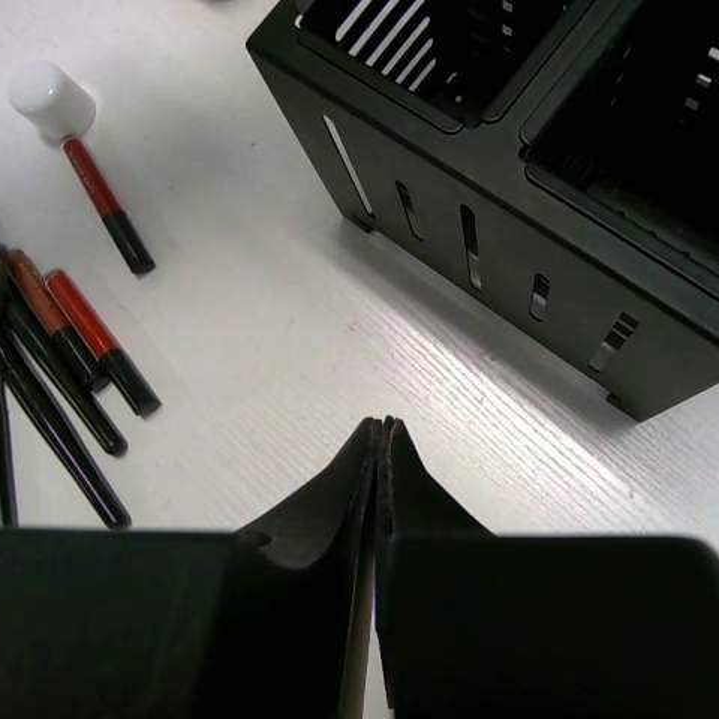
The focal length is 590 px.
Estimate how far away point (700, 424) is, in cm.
26.8
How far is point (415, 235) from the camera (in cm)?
25.7
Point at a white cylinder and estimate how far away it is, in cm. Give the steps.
Position in the image: (45, 96)
Endpoints: (33, 122), (71, 78)
Apparent size = √((71 - 33)² + (122 - 78)²) = 58 px
True size ≈ 3.4 cm
Distance = focal length × true size / apparent size = 590 × 3.4 / 58 = 34.6 cm
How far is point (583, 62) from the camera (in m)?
0.173
